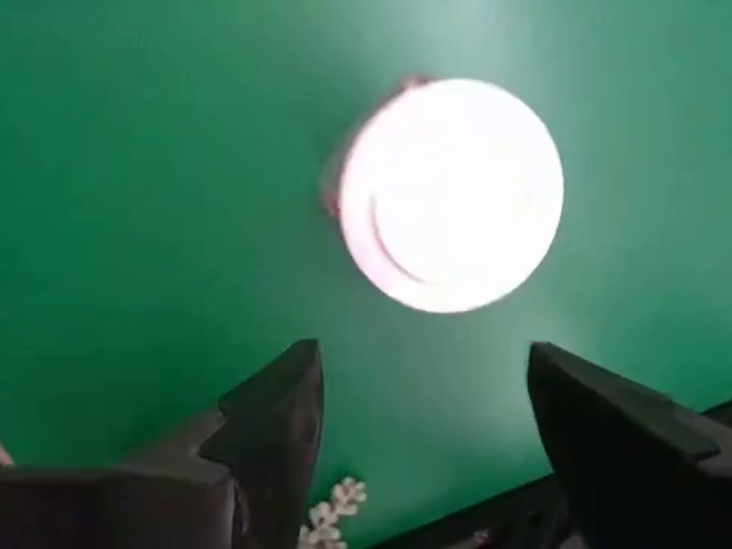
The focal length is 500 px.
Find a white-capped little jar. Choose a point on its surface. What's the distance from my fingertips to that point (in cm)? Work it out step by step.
Where the fingertips would meet: at (434, 362), depth ≈ 10.9 cm
White-capped little jar: at (453, 194), depth ≈ 10.7 cm
Ahead = object depth - fingertip depth = 10.7 - 10.9 = -0.2 cm
Right of the fingertips ≈ 0.4 cm
Down from the fingertips ≈ -3.6 cm
Total distance = sqrt(ahead^2 + right^2 + down^2) = sqrt((-0.2)^2 + 0.4^2 + (-3.6)^2) = 3.6 cm
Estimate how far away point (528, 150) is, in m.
0.11
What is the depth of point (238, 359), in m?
0.23
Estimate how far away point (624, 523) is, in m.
0.07
